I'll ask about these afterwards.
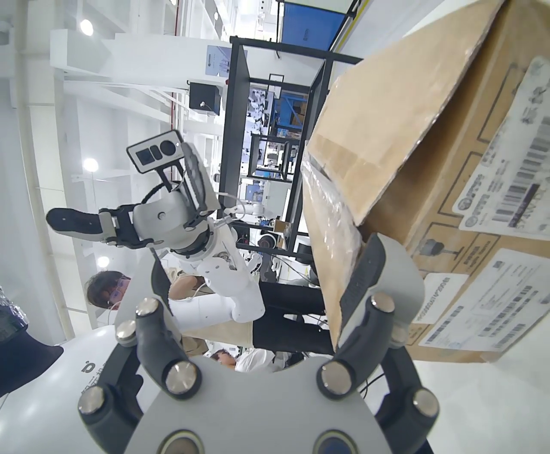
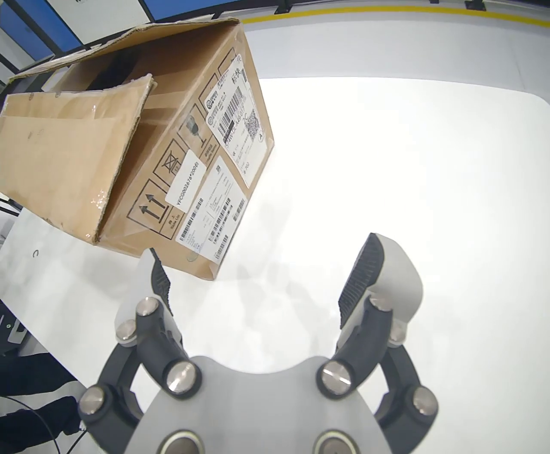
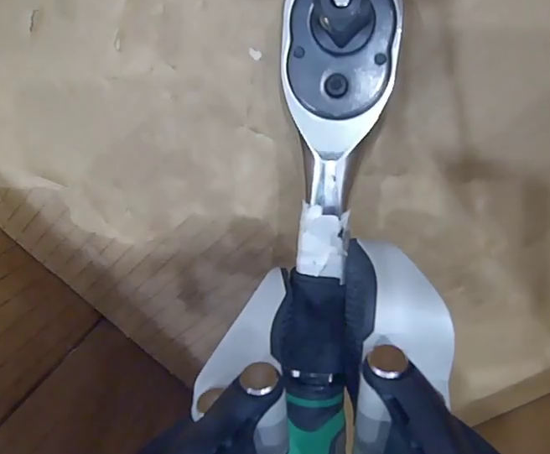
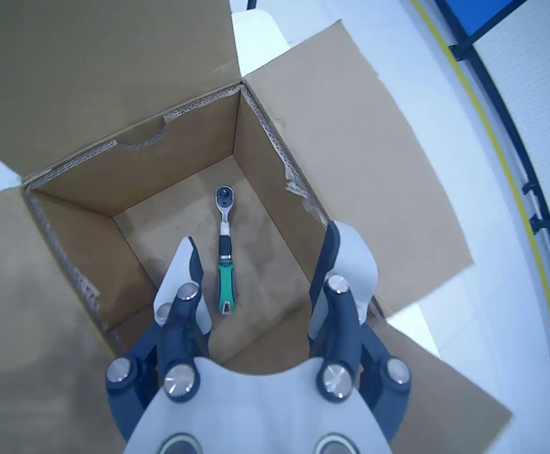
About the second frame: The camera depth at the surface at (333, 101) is 13.2 in.
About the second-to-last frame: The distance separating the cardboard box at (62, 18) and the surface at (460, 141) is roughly 5.0 in.
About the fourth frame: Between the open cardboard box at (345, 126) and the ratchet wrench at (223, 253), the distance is 9.3 in.
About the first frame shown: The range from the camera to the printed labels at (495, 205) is 4.0 in.
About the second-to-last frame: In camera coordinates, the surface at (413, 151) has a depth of 4.9 in.
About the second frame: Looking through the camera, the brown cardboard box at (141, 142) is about 6.2 in away.
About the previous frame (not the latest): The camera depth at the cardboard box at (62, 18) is 5.2 in.
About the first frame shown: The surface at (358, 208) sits 4.7 in from the camera.
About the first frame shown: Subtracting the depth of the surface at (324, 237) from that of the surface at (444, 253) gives -2.6 in.
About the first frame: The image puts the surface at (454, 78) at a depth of 3.3 in.
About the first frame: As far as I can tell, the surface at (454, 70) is 3.3 in from the camera.
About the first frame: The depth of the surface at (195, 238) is 10.3 in.
